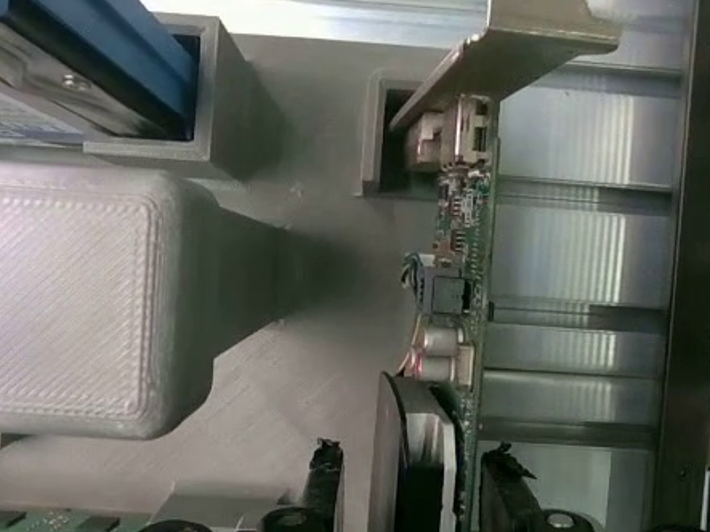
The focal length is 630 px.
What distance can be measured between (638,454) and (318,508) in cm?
14.3

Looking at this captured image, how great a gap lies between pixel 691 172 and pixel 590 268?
0.043 m

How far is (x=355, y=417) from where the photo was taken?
0.208 metres

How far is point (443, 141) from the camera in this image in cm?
13.9

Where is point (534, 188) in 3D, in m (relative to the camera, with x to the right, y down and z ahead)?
(0.060, -0.026, 0.209)

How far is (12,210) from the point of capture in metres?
0.065

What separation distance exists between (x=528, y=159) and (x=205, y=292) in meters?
0.160

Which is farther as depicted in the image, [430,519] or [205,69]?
[205,69]

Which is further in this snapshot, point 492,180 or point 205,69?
point 205,69

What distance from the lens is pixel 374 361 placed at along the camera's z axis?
20.7cm

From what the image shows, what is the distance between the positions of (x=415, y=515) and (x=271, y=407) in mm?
89

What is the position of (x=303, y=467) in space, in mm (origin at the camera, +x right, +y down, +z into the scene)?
(-17, 66, 208)

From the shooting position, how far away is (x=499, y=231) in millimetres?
210

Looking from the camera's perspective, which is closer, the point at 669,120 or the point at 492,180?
the point at 492,180

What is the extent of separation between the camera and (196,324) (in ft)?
0.232

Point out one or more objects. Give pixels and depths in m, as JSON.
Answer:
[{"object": "gpu", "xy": [455, 268], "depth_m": 0.139}, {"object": "cooler block", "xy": [412, 524], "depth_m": 0.129}, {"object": "silver bracket", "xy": [524, 36], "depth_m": 0.084}]

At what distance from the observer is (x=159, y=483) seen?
0.209m

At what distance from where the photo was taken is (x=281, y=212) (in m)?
0.207
